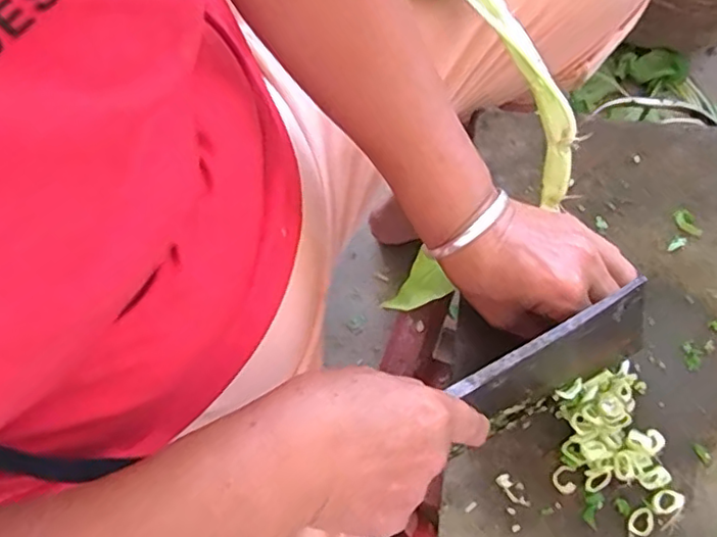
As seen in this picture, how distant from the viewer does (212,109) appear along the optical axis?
0.31 metres

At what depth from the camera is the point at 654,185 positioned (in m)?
0.46

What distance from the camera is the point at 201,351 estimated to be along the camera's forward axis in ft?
1.10

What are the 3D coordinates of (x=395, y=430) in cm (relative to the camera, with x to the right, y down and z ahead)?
(1.8, 7.8, 29.7)

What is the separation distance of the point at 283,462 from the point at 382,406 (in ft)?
0.18

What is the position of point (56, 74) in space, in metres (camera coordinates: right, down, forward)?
(-0.087, -0.056, 0.195)

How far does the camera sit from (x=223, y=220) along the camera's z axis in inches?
12.95

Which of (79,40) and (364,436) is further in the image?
(364,436)

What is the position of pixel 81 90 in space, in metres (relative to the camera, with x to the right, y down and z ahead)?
(-0.084, -0.054, 0.205)

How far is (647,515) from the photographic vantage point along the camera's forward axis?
397mm

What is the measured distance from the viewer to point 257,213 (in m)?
0.35

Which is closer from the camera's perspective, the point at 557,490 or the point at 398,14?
the point at 398,14

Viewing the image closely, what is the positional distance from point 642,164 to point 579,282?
0.526 ft

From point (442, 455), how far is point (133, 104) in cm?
20.7

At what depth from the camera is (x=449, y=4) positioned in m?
0.46

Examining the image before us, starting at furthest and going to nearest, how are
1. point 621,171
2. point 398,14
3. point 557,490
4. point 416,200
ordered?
point 621,171 > point 557,490 > point 416,200 > point 398,14

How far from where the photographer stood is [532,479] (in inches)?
16.27

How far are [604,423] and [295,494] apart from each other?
0.23 m

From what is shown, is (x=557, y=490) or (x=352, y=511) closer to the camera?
(x=352, y=511)

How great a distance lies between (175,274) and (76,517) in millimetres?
111

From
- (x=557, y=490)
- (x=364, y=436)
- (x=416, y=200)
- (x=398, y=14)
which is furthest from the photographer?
(x=557, y=490)

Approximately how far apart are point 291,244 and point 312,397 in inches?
4.85

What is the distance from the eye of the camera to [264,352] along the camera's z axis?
379 millimetres
